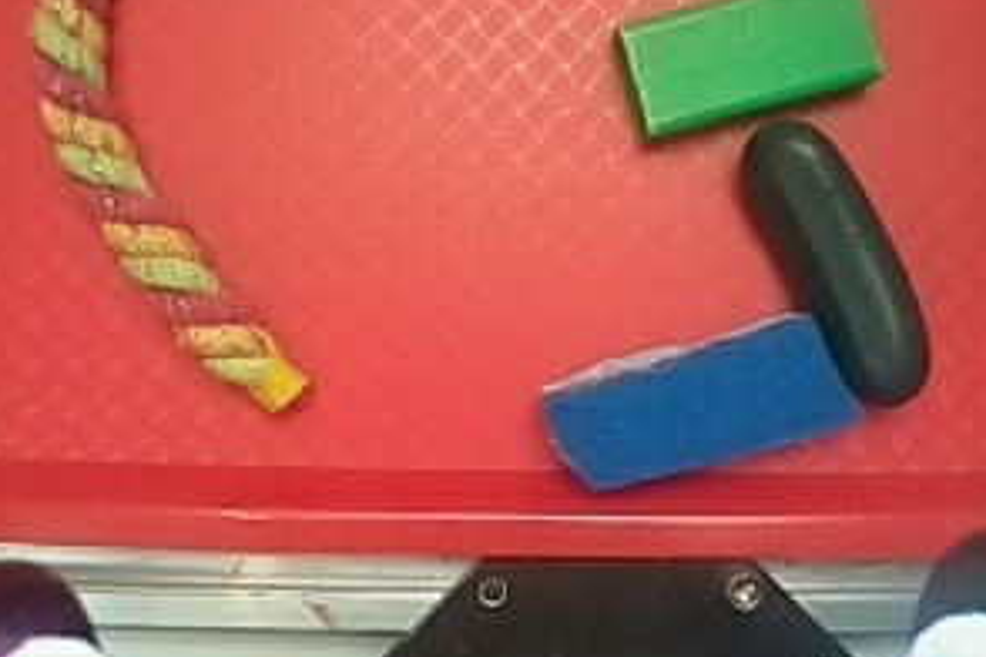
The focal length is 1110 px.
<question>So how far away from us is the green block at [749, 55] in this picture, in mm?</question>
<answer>Approximately 271 mm.</answer>
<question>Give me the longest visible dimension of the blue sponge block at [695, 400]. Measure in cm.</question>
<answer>I'd guess 6.8 cm.</answer>
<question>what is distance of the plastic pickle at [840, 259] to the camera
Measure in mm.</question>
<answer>252 mm, roughly.</answer>
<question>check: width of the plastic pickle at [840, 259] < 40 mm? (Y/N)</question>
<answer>Y.</answer>
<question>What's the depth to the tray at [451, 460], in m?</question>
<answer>0.277 m or so.</answer>
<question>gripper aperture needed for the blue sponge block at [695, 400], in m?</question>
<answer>Around 0.029 m, I'd say.</answer>
